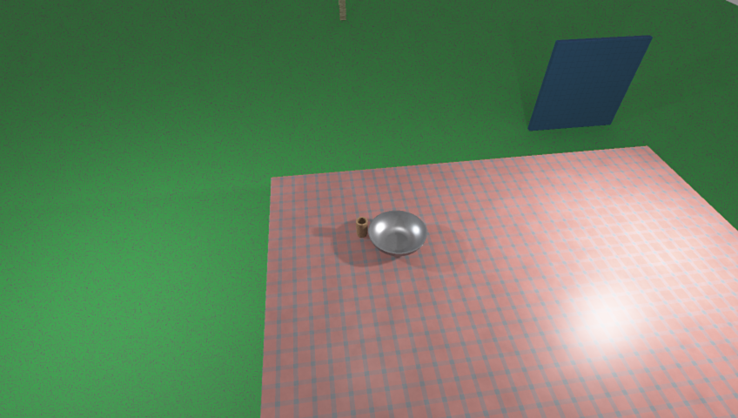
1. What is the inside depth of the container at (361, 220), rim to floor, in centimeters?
4.5
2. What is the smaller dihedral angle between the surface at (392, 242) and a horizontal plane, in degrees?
0
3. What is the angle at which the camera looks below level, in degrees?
44
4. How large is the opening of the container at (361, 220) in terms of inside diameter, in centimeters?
2.4
